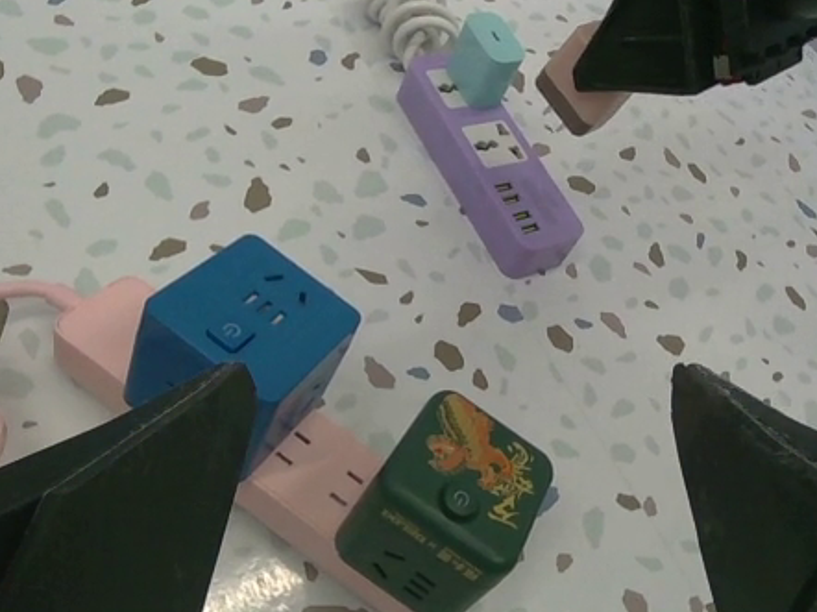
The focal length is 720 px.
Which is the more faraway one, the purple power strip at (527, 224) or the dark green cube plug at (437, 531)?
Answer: purple power strip
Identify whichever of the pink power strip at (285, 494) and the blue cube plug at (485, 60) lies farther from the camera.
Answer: blue cube plug
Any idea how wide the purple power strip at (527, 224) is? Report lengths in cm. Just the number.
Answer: 5.7
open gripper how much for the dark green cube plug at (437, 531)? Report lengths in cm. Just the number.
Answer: 5.5
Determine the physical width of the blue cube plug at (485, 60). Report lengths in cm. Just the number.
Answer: 4.2
